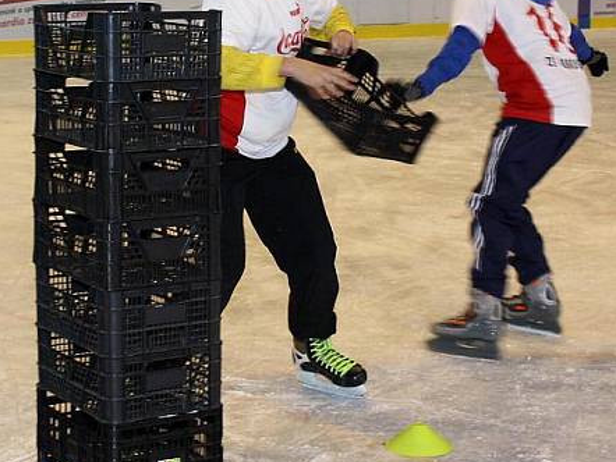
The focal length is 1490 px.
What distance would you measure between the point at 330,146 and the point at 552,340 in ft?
15.7

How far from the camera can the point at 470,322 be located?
17.0 feet

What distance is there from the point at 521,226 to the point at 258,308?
3.55ft

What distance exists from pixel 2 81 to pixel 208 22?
10.7 m

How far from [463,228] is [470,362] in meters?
2.31

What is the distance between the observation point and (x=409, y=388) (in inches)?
185

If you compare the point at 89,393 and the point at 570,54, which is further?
the point at 570,54

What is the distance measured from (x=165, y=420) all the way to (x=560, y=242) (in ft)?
13.7

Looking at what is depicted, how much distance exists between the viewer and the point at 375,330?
5.41 meters

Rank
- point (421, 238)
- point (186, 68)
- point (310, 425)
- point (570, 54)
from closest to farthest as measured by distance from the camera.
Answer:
point (186, 68) → point (310, 425) → point (570, 54) → point (421, 238)

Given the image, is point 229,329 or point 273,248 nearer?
point 273,248

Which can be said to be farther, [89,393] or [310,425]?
[310,425]

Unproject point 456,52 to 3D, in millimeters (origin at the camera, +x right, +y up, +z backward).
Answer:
(493, 595, -4928)

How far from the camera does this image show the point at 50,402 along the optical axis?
3.21 meters

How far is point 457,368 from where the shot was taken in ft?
16.2

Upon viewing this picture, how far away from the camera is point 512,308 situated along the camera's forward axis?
17.9ft

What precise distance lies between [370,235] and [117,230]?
4224mm

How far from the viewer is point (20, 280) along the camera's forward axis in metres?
6.19

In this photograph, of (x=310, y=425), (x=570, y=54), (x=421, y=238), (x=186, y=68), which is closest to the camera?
(x=186, y=68)

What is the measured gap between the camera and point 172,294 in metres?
3.07

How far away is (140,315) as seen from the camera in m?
2.94

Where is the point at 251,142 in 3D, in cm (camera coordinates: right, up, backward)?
(-16, 26, -432)

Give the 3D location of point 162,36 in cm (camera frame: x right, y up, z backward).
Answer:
(-28, 38, -292)
